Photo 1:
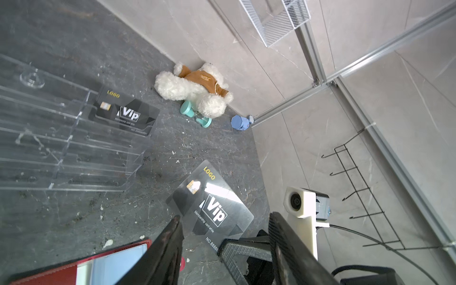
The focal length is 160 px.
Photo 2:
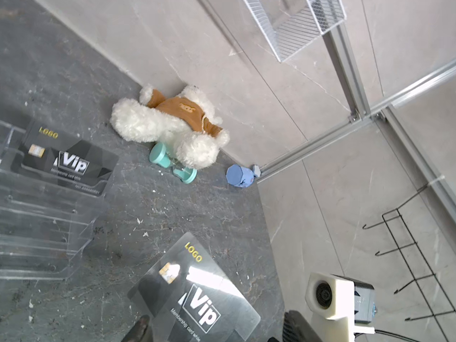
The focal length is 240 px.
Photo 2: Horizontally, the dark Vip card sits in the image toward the left.
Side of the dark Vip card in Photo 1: left.
